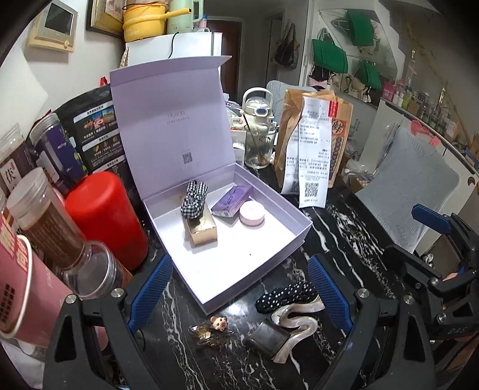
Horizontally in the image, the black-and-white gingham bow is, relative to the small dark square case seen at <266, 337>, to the left.
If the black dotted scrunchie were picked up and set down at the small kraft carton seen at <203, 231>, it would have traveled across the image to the left.
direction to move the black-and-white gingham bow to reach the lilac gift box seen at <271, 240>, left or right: right
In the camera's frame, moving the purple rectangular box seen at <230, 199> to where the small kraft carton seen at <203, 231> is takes 4 cm left, 5 cm down and 7 cm back.
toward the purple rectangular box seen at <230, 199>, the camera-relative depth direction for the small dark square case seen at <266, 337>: farther
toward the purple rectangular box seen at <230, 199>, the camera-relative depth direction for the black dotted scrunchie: farther
